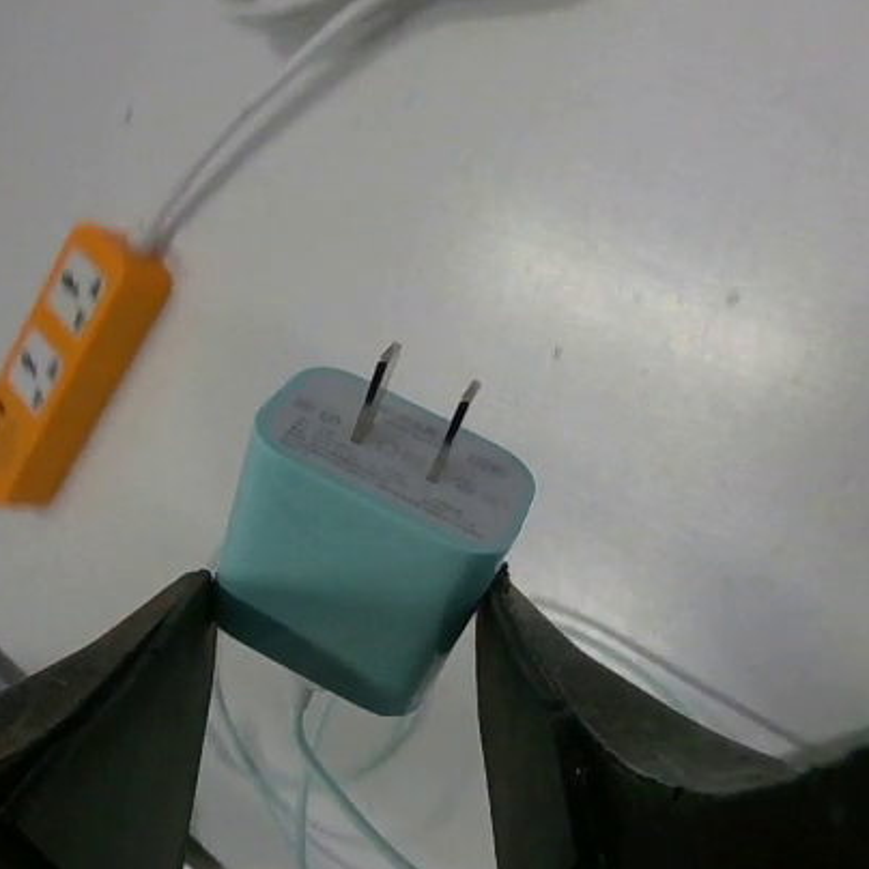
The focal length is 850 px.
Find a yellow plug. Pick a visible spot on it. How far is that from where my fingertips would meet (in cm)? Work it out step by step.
Where the fingertips would meet: pixel (343, 593), depth ≈ 14.9 cm
Yellow plug: pixel (106, 293), depth ≈ 40.9 cm
Forward = object depth - fingertip depth = 40.9 - 14.9 = 26.0 cm
Right of the fingertips ≈ -12.5 cm
Down from the fingertips ≈ -11.3 cm
Distance = √(forward² + right² + down²) = √(26.0² + (-12.5)² + (-11.3)²) = 31.0 cm
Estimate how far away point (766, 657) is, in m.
0.278
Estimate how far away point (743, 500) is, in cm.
28.3
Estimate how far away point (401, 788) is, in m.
0.351
